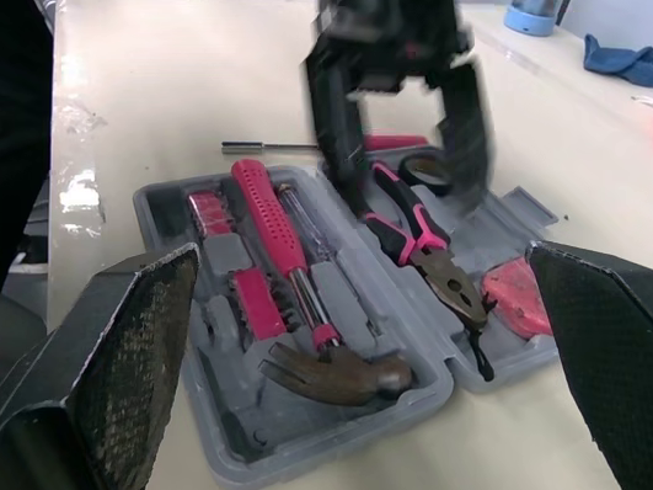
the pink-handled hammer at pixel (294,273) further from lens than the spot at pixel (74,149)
no
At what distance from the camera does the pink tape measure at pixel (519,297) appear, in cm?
28.3
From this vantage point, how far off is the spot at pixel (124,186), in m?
0.346
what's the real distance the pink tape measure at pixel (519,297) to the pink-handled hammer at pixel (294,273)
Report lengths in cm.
13.1
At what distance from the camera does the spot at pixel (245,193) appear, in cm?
31.1
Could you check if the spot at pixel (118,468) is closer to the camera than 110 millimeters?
yes
